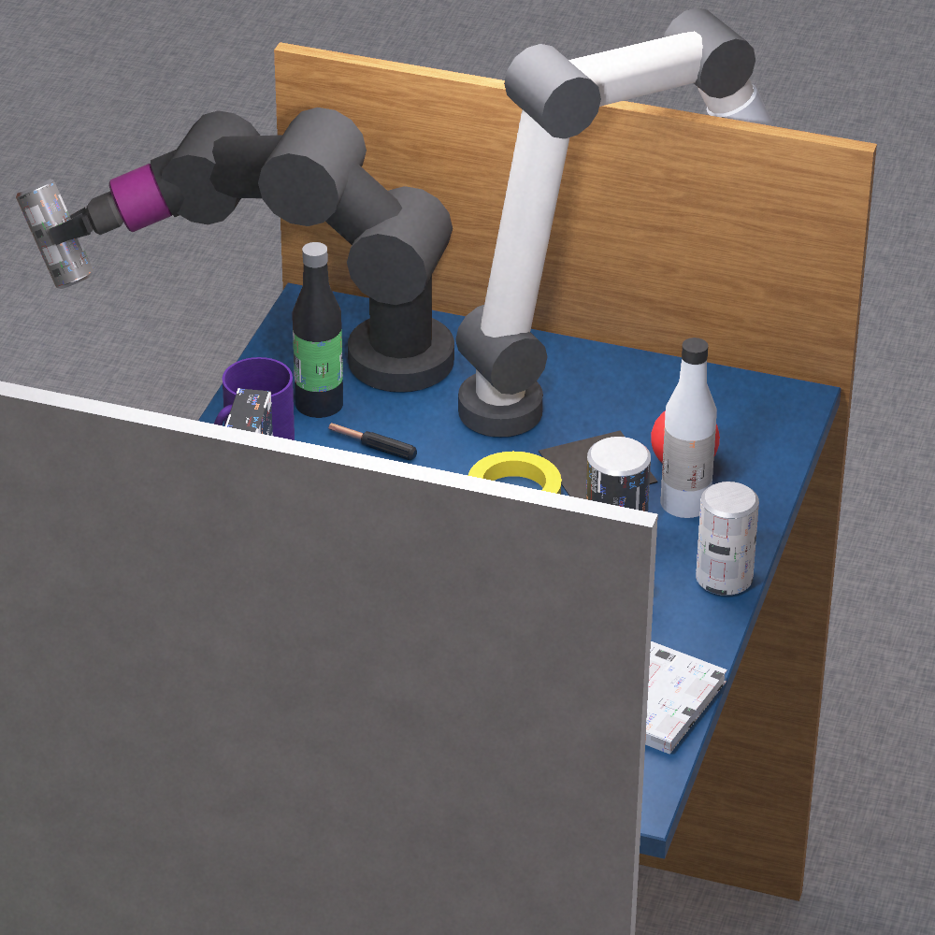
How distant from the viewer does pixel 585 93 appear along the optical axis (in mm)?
3626

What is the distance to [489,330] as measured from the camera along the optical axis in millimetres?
3804

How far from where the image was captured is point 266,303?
570.3 cm

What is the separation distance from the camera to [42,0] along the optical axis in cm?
657.8

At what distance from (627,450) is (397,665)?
2.356 ft

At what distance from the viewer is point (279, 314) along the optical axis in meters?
4.071

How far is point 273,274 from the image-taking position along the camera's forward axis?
5.777m

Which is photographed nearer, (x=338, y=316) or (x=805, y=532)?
(x=338, y=316)

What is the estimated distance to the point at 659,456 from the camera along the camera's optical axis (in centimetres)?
378.9

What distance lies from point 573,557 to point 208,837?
1.995 ft

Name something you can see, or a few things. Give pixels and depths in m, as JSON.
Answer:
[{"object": "can", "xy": [619, 473], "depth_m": 3.633}]

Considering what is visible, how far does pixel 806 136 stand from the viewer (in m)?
3.775

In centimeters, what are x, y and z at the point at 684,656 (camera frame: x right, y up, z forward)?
(24.3, -21.2, 351.6)

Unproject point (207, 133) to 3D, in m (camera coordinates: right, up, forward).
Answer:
(-0.330, 0.424, 3.985)

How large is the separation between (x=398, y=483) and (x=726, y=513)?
75.4 cm

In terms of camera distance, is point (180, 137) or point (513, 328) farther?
point (180, 137)

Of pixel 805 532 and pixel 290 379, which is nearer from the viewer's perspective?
pixel 290 379

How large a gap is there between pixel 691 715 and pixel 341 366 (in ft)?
2.336
